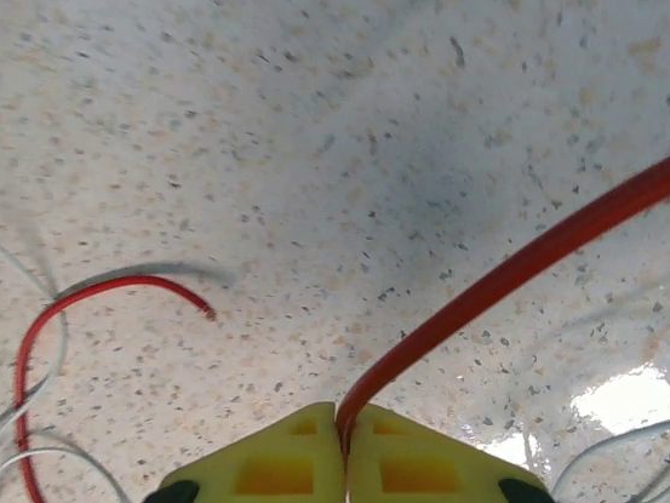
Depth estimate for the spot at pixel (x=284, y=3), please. 0.135 metres.
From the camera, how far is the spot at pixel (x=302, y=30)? 0.135 metres.
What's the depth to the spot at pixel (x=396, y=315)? 0.137 metres.
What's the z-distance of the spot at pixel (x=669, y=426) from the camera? 0.123 metres.
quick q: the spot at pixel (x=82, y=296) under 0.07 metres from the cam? No.
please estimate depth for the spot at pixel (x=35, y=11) 0.154 metres.
